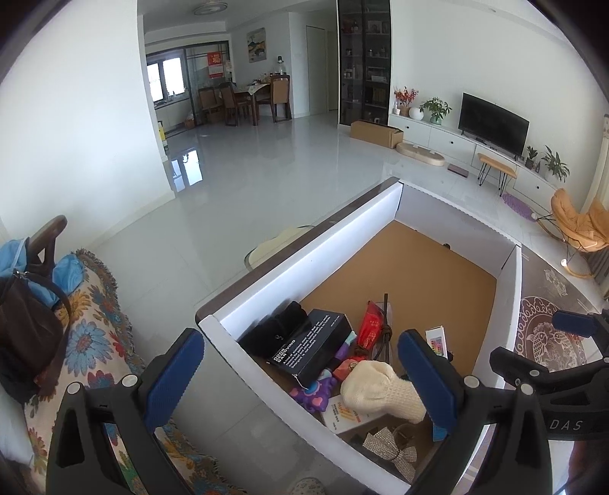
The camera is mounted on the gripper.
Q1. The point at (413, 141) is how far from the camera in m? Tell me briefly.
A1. Close to 2.4 m.

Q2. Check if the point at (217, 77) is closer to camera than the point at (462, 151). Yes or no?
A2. No

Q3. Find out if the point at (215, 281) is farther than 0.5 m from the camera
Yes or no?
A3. Yes

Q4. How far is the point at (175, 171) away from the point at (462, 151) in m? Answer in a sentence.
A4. That's roughly 3.3 m.

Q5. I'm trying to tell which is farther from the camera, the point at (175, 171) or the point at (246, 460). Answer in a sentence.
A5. The point at (175, 171) is further away.

